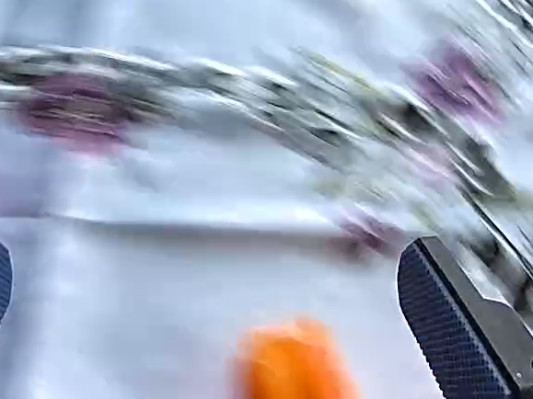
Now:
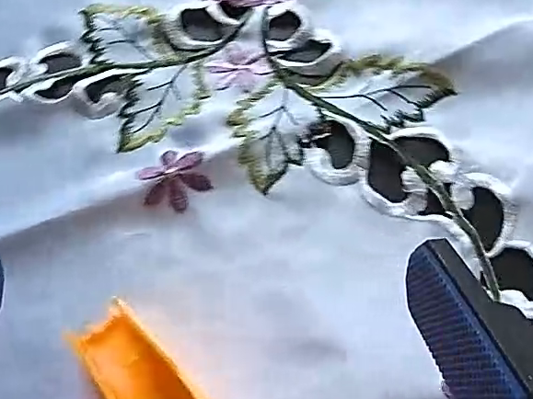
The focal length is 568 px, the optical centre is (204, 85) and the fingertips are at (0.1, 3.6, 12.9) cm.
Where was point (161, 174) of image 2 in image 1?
[360, 230]
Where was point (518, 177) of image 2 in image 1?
out of view
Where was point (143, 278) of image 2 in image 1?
[311, 305]
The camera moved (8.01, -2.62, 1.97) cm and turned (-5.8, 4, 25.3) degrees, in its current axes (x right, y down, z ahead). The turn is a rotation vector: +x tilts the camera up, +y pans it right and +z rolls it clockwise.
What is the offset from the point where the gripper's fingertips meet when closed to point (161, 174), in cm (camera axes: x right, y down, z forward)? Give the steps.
In image 1: (360, 230)
Lens distortion: small
Without the rotation = (360, 230) rotated by (5.8, -4, -25.3) degrees = (350, 101)
Shift in x = 350 - 161 = 189 px
Pixels from centre = 350 - 204 = 146 px
Depth = (focal length * move right - pixels from centre * move ahead) / shift = (568 * 8.01 - 146 * 1.97) / 189 = (4549.68 - 287.62) / 189 = 4262.06 / 189 = 22.6 cm
Right of the camera = (x - centre x) * depth / focal length = (161 - 204) * 22.6 / 568 = -1.7 cm
Down from the camera = (y - centre y) * depth / focal length = (174 - 85) * 22.6 / 568 = 3.5 cm
Offset = (right, down, depth) - fingertips = (-1.7, 3.5, 22.6) - (0.1, 3.6, 12.9) = (-1.8, -0.1, 9.7) cm
If I closed now, would that point be between the fingertips? no
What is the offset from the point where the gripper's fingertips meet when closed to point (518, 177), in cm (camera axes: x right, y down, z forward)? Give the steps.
In image 1: out of view, so can't triangulate
Estimated depth ≈ 19.1 cm
Right of the camera ≈ 12.0 cm
Down from the camera ≈ 3.5 cm
Offset = (right, down, depth) - fingertips = (12.0, 3.5, 19.1) - (0.1, 3.6, 12.9) = (11.9, -0.1, 6.2) cm
If I closed now, would that point be between the fingertips? no
